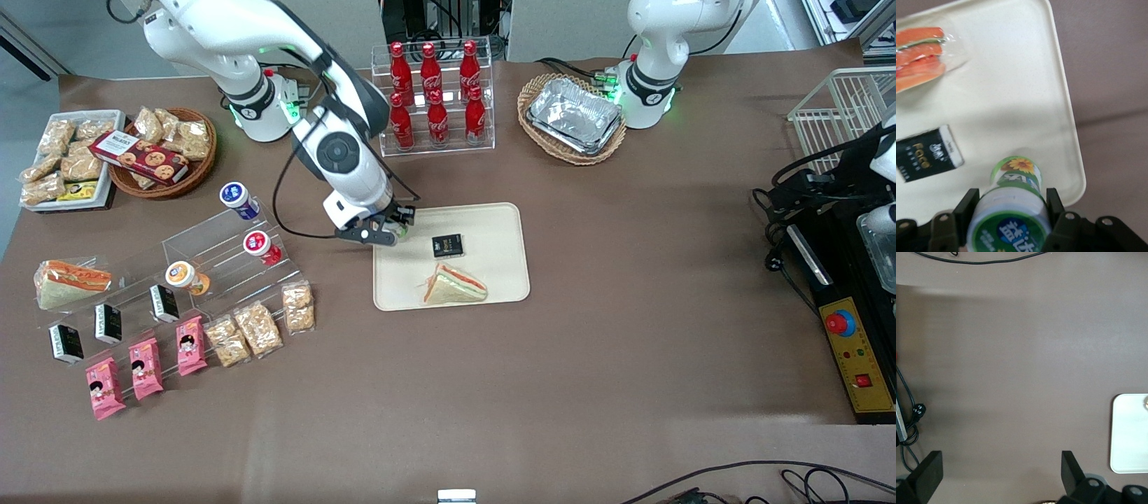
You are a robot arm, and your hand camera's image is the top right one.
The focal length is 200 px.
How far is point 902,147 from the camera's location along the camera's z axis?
0.24 metres

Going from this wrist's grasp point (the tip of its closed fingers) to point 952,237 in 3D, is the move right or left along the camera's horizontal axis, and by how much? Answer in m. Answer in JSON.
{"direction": "left", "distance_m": 0.023}

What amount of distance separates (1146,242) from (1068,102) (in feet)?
0.78

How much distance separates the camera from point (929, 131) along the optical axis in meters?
0.24

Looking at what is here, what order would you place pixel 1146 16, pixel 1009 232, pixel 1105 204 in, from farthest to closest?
pixel 1105 204
pixel 1146 16
pixel 1009 232

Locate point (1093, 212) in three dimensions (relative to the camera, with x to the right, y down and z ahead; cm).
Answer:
(10.0, 12.3, 28.1)

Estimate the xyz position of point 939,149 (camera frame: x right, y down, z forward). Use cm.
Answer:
(-9.7, 2.8, 24.0)

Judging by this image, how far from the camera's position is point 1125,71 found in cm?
22.9

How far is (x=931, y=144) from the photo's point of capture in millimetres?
239

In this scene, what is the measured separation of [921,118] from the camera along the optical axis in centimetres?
26.1

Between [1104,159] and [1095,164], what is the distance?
0.01 m

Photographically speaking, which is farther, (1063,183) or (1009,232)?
(1063,183)

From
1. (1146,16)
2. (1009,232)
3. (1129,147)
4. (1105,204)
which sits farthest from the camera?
(1105,204)

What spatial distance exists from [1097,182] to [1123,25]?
19.3 cm

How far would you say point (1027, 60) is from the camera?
233 millimetres

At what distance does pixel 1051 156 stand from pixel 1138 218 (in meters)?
0.15

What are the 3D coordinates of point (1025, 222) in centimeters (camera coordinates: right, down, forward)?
(0.2, 5.7, 11.8)

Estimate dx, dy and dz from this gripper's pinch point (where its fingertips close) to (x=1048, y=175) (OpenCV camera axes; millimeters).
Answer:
(41, 11, 112)

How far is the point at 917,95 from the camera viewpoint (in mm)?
254

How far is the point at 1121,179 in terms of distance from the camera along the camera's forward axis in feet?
0.87

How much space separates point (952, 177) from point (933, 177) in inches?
1.07

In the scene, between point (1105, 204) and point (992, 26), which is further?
point (1105, 204)

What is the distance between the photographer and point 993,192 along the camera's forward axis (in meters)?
0.13

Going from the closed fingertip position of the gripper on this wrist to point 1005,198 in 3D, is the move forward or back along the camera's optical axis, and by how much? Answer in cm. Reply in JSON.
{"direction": "back", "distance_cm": 3.1}

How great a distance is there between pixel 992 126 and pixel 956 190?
0.357 ft

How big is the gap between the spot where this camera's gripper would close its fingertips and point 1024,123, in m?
0.11

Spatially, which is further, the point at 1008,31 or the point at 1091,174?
the point at 1091,174
